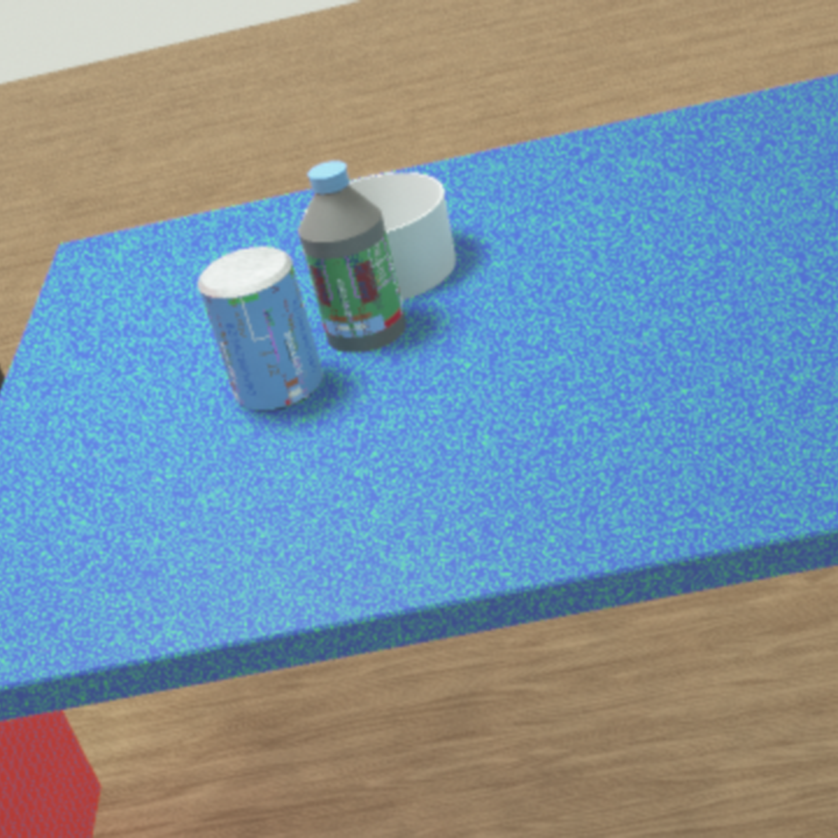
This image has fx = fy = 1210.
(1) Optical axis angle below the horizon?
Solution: Approximately 34°.
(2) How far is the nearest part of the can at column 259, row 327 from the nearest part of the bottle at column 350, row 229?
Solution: Approximately 2.6 cm.
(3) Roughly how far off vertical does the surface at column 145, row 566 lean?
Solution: Approximately 90°.
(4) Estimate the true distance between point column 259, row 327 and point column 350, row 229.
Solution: Approximately 10.9 cm.
